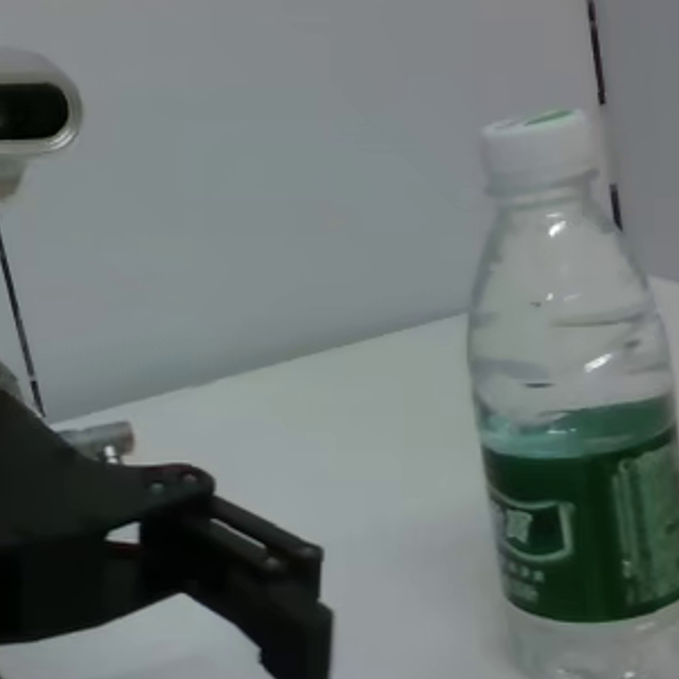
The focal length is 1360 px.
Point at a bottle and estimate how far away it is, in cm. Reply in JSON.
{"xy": [569, 366], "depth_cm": 39.6}
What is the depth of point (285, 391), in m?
0.819
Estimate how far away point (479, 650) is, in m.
0.469
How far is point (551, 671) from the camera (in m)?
0.427
